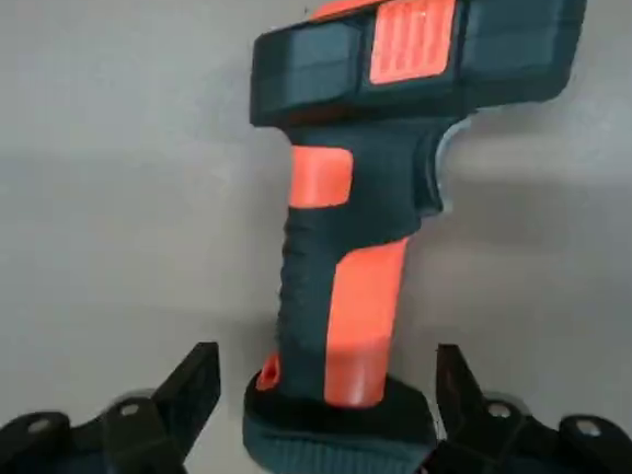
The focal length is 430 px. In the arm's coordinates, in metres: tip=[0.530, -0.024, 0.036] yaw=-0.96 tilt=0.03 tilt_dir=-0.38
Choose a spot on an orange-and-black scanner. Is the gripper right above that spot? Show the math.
Orange-and-black scanner: at (383, 180)
Where the gripper would land: (329, 355)
Gap right in the picture ≈ 0.018 m
Gap up in the picture ≈ 0.064 m
Picture right, in the arm's axes = (cos(yaw), sin(yaw)) = (cos(-0.96), sin(-0.96)) = (0.574, -0.819)
Picture up, in the arm's axes = (-sin(yaw), cos(yaw)) = (0.819, 0.574)
Move = gap right × picture right + gap up × picture up = 0.018 × (0.574, -0.819) + 0.064 × (0.819, 0.574) = (0.063, 0.022) m
New position = tip + move = (0.530, -0.024) + (0.063, 0.022) = (0.593, -0.002) m
Distance to move = √(0.063² + 0.022²) = 0.067 m
Lined up (within 0.02 m)? 0.067 ≥ 0.02, so no
